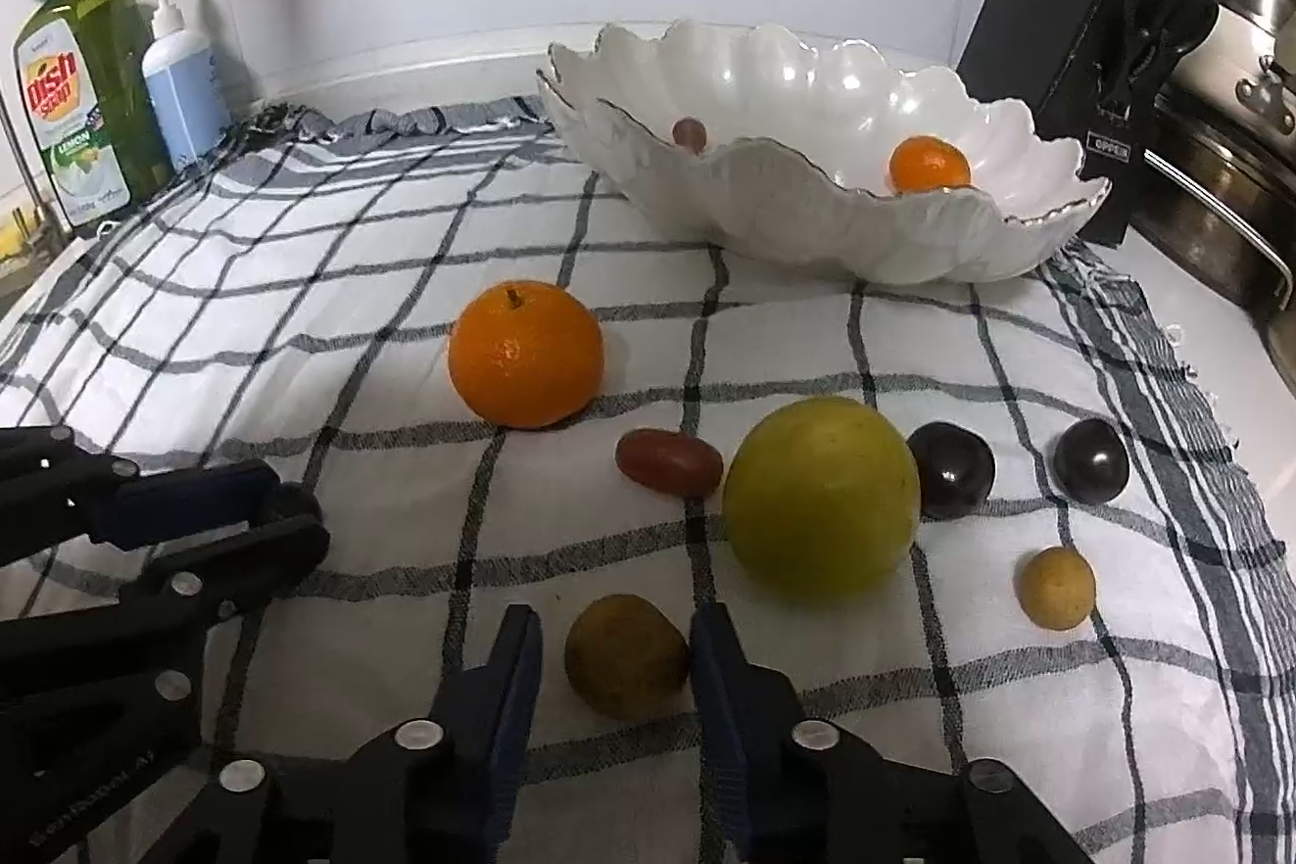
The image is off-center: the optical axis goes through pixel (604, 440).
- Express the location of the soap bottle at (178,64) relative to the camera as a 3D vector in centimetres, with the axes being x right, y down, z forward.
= (-32.7, -29.5, 28.9)
